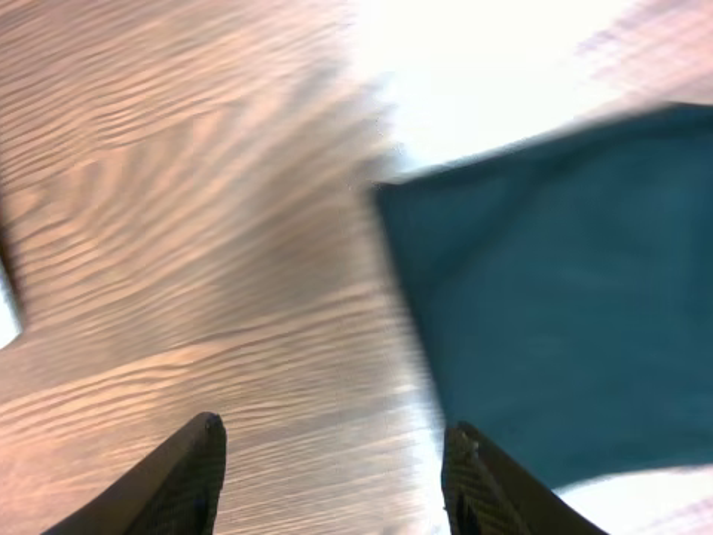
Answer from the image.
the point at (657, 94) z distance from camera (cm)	24.9
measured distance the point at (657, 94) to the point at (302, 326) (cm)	22.6
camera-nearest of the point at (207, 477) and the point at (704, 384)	point at (207, 477)
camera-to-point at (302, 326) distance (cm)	29.0
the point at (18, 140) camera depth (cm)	27.3
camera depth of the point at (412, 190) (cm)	26.8
